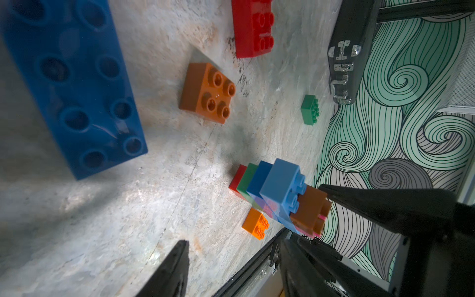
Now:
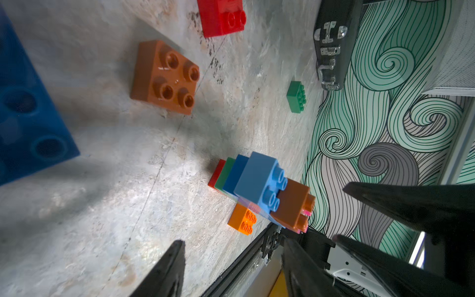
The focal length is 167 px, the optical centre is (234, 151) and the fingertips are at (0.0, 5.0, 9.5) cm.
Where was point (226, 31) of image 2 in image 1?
[257, 53]
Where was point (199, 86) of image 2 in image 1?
[232, 99]
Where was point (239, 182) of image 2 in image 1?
[264, 185]
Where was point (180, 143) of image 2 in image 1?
[210, 148]
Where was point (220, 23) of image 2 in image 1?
[252, 47]
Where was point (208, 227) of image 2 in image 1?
[225, 227]
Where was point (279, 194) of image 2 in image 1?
[298, 197]
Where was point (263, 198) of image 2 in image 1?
[287, 199]
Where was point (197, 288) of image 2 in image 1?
[212, 286]
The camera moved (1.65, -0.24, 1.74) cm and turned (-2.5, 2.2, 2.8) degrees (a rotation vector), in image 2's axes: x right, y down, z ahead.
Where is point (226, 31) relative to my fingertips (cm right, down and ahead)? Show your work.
Same point in image 1: (257, 53)
Lens distortion: small
With the camera's turn undone = (257, 53) rotated by (2.5, -2.2, -2.8) degrees = (246, 42)
Disparity in x = 246 - 226 = 20 px
Pixels from centre = 246 - 234 = 12 px
Depth = (focal length * move right - pixels from centre * move ahead) / disparity = (167 * 1.65 - 12 * 1.74) / 20 = (275.55 - 20.88) / 20 = 254.67 / 20 = 12.7 cm
Right of the camera ~ -0.6 cm
Down from the camera ~ -8.6 cm
From the fingertips = (right, down, depth) - fingertips = (-0.6, -8.6, 12.7) - (0.0, 5.0, 9.5) = (-0.6, -13.6, 3.2) cm
Would the fingertips close on that exact spot? no
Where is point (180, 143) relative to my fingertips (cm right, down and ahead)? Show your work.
Same point in image 1: (210, 148)
Lens distortion: small
With the camera's turn undone = (210, 148) rotated by (2.5, -2.2, -2.8) degrees = (203, 142)
Disparity in x = 203 - 180 = 23 px
Pixels from centre = 203 - 234 = -31 px
Depth = (focal length * move right - pixels from centre * move ahead) / disparity = (167 * 1.65 - (-31) * 1.74) / 23 = (275.55 - (-53.94)) / 23 = 329.49 / 23 = 14.3 cm
Right of the camera = (x - centre x) * depth / focal length = (180 - 234) * 14.3 / 167 = -4.6 cm
Down from the camera = (y - centre y) * depth / focal length = (143 - 151) * 14.3 / 167 = -0.7 cm
From the fingertips = (right, down, depth) - fingertips = (-4.6, -0.7, 14.3) - (0.0, 5.0, 9.5) = (-4.6, -5.7, 4.8) cm
Would the fingertips close on that exact spot? no
